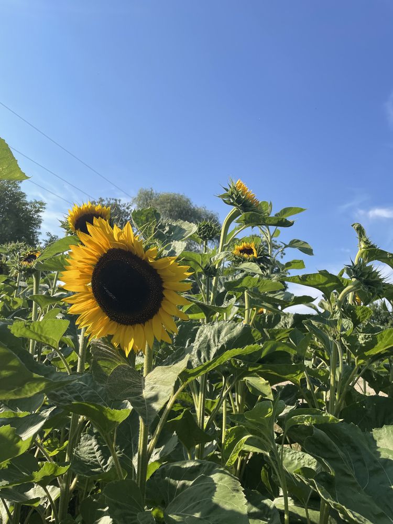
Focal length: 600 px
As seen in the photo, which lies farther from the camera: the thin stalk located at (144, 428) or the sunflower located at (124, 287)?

The sunflower.

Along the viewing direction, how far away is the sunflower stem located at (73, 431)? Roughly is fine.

106 cm.

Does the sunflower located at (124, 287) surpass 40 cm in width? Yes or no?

No.

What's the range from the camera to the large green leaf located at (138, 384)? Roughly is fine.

86 cm.

